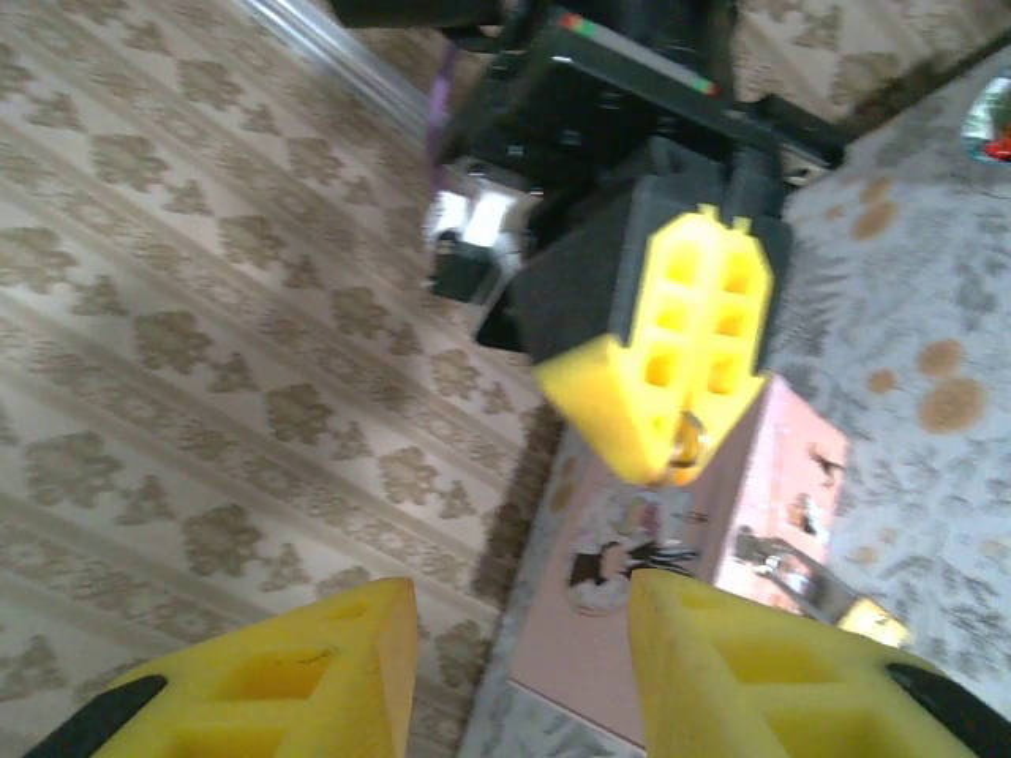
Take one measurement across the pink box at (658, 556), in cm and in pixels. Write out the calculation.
Real size ≈ 28.1 cm
Opposite edges: (513, 680), (821, 418)
Size in the image = √((821 - 513)² + (680 - 418)²) = 404 px
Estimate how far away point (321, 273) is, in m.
0.694
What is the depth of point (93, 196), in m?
0.590
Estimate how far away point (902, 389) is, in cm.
41.1
